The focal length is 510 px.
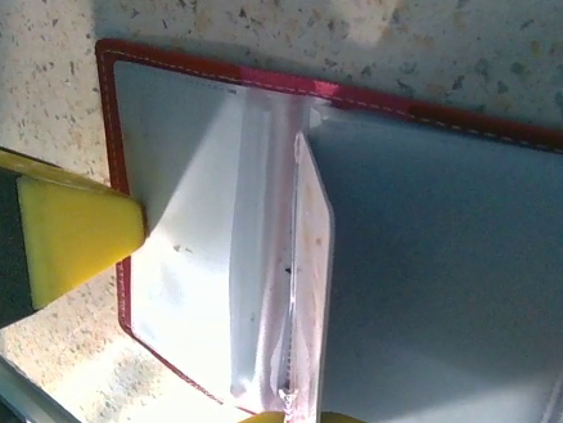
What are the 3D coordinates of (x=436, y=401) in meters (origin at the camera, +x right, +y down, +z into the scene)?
(0.035, 0.043, 0.110)

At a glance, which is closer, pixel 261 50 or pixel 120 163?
pixel 261 50

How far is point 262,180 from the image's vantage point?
0.124 m

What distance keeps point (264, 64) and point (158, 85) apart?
3.6 centimetres

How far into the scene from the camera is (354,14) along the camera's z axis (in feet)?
0.338

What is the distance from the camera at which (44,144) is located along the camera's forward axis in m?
0.194

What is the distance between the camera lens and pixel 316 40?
11.0 cm

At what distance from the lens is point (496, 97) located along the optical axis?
0.091 metres

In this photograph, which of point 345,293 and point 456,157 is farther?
point 345,293

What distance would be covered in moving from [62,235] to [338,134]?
0.253 ft

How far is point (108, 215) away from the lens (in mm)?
145

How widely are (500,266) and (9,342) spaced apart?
29.1 cm

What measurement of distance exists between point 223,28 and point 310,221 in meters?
0.056

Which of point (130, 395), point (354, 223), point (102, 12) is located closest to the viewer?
point (354, 223)

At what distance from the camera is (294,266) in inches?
4.77

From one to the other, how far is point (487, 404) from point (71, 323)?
190mm

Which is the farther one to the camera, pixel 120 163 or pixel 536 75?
pixel 120 163

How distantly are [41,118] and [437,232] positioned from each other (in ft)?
0.506

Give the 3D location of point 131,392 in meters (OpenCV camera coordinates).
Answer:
(-0.066, 0.079, 0.216)

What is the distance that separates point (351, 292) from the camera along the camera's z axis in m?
0.117

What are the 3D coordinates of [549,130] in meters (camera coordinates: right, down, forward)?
(0.046, -0.014, 0.087)

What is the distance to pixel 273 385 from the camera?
14.1cm

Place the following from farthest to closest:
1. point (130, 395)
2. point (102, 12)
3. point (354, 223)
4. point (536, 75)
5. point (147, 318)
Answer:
point (130, 395)
point (147, 318)
point (102, 12)
point (354, 223)
point (536, 75)
